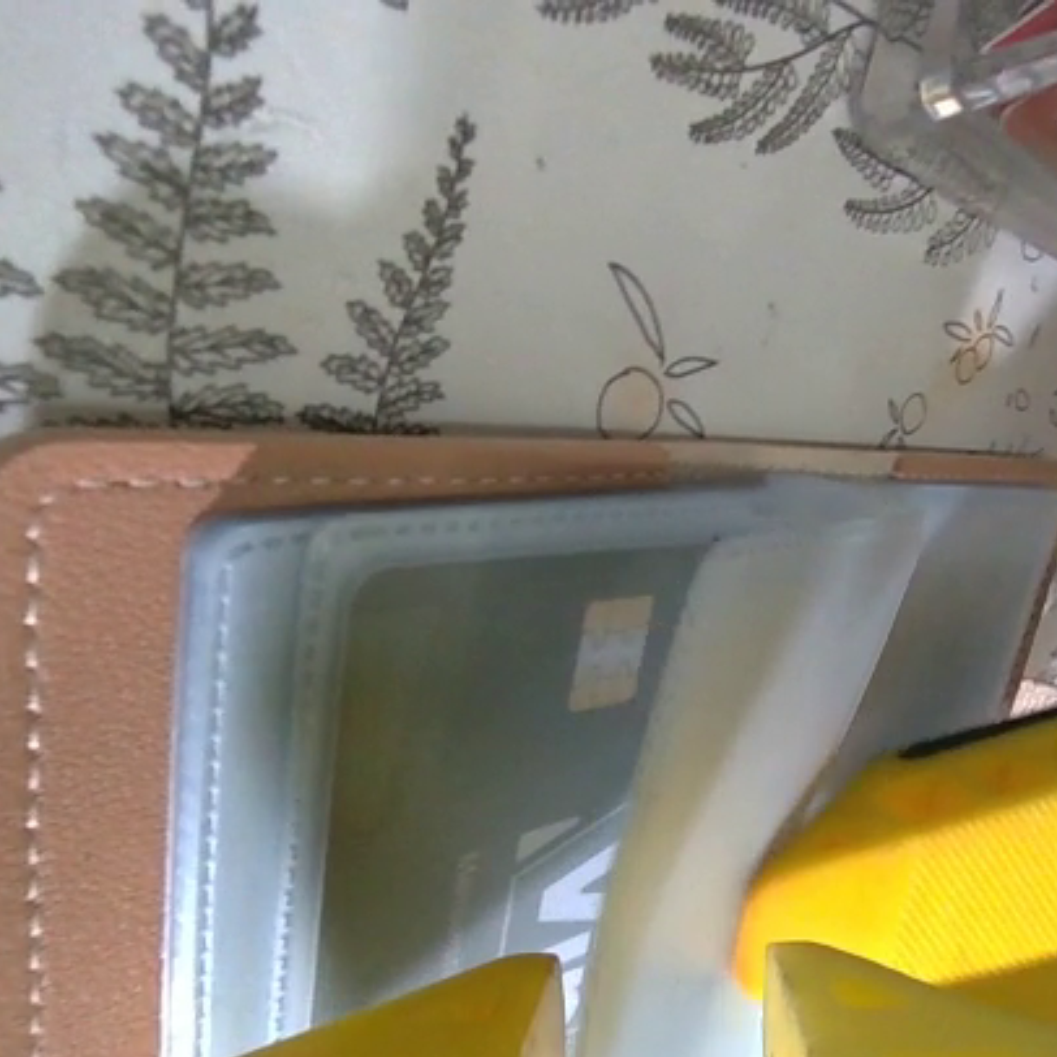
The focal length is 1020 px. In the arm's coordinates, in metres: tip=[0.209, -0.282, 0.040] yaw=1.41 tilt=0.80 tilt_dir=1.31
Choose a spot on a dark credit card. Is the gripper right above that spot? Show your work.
Dark credit card: at (456, 782)
Going straight down, the gripper lands at: (536, 897)
Error right in the image: about -0.007 m
Error up in the image: about 0.019 m
Image right, in the arm's axes = (cos(yaw), sin(yaw)) = (cos(1.41), sin(1.41)) = (0.160, 0.987)
Image up, in the arm's axes = (-sin(yaw), cos(yaw)) = (-0.987, 0.160)
Move = error right * image right + error up * image up = -0.007 * (0.160, 0.987) + 0.019 * (-0.987, 0.160) = (-0.020, -0.004) m
Target = tip + move = (0.209, -0.282) + (-0.020, -0.004) = (0.189, -0.286) m
Length of the move = sqrt((-0.020)^2 + (-0.004)^2) = 0.02040 m
Lined up (within 0.02 m)? 0.02040 >= 0.02, so no
